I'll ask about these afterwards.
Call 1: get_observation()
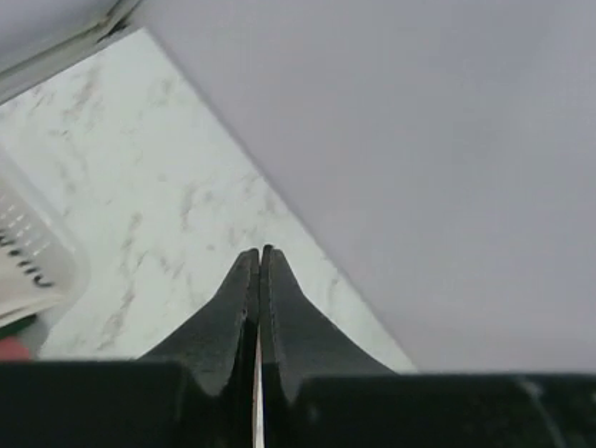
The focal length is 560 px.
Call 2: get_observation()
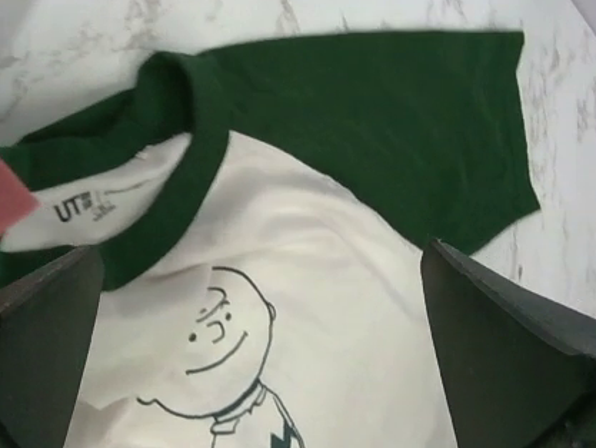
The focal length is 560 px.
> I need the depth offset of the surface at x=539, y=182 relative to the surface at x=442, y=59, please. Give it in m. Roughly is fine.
Approximately 0.10 m
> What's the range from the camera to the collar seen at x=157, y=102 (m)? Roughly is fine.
Approximately 0.32 m
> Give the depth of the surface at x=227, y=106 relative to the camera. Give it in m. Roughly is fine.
Approximately 0.33 m
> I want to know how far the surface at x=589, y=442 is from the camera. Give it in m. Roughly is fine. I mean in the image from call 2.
Approximately 0.08 m
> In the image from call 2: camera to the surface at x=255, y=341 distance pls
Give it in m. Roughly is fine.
Approximately 0.38 m
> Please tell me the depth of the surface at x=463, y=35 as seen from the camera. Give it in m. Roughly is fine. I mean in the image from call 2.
Approximately 0.51 m
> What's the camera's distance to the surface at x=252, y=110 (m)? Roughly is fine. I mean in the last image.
Approximately 0.37 m
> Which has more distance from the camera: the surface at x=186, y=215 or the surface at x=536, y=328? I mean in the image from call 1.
The surface at x=536, y=328
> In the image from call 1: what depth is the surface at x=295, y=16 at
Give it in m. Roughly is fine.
Approximately 0.68 m
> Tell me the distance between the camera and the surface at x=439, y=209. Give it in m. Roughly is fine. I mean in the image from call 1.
Approximately 0.77 m
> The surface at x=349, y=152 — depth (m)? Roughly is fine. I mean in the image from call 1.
Approximately 0.77 m
